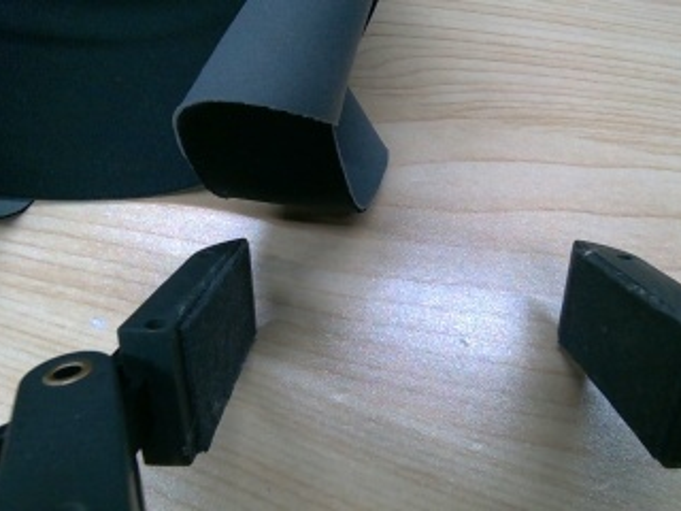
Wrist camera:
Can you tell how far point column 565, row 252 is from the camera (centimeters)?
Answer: Depth: 11.4 cm.
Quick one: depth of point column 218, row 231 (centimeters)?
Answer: Point column 218, row 231 sits about 12.1 cm away.
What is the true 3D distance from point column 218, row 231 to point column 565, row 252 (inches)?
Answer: approx 3.5 in
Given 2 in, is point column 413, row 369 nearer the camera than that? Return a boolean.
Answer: false
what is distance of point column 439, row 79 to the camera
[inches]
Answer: Estimated at 5.6 in.
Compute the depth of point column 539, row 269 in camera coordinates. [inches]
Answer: 4.4 in from the camera.
